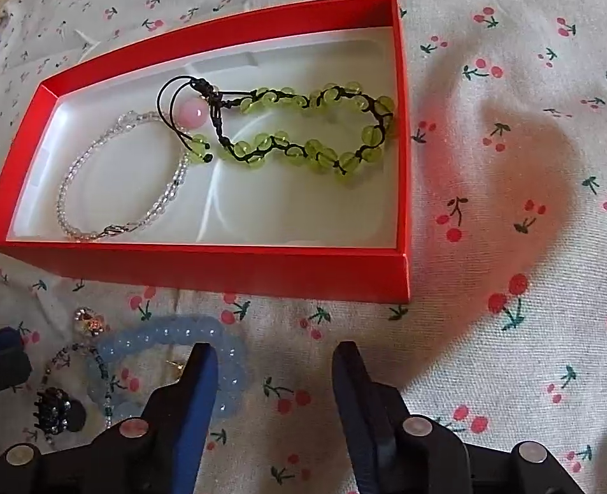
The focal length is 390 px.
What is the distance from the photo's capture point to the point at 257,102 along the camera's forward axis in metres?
0.13

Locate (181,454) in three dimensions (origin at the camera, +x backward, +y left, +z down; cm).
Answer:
(-7.2, 2.5, 4.4)

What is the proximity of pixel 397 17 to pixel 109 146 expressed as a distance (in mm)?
125

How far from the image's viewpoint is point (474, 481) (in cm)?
6.5

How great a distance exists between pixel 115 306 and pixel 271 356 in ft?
0.26

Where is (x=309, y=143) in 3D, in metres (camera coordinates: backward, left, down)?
(-0.118, -0.002, -0.032)

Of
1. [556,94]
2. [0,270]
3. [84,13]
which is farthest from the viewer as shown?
[84,13]

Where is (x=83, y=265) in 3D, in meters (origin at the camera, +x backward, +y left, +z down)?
(-0.139, 0.088, 0.007)

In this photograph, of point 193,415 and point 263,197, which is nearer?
point 193,415

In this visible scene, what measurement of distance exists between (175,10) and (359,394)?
0.26m

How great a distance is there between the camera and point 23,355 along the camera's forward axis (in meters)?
0.15

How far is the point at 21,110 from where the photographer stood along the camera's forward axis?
0.807ft

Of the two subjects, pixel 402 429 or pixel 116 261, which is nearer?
pixel 402 429

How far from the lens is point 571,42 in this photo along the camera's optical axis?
0.14 metres

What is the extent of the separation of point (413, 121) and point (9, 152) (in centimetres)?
18.8

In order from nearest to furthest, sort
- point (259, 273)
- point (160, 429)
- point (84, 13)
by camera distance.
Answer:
point (160, 429), point (259, 273), point (84, 13)

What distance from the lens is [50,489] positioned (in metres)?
0.06

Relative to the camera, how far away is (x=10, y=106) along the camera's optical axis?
0.26 metres

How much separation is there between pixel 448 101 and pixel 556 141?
0.164 feet

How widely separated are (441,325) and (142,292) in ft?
0.41

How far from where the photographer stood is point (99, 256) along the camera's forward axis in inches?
4.70

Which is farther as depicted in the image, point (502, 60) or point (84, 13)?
point (84, 13)

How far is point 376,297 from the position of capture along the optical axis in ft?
0.41
